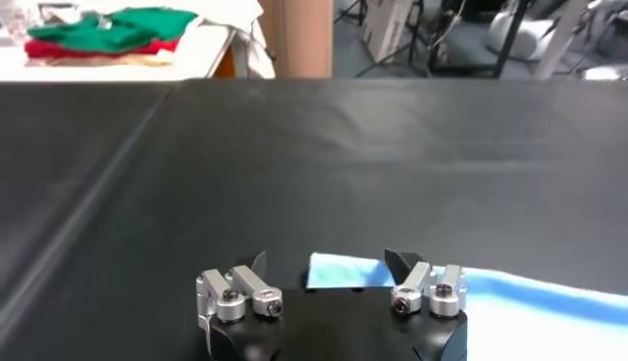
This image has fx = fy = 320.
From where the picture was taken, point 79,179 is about 315 millimetres away.
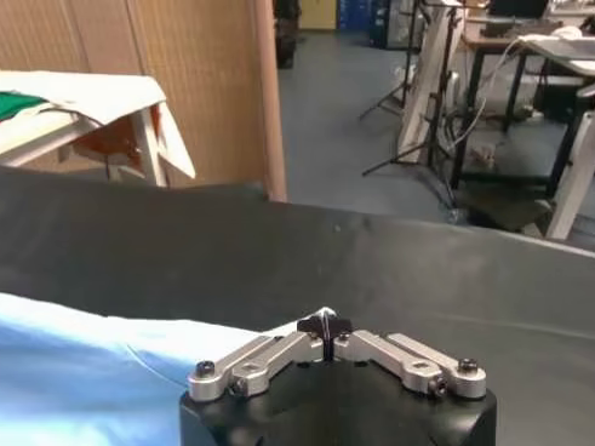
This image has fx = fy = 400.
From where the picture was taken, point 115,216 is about 485 millimetres away.
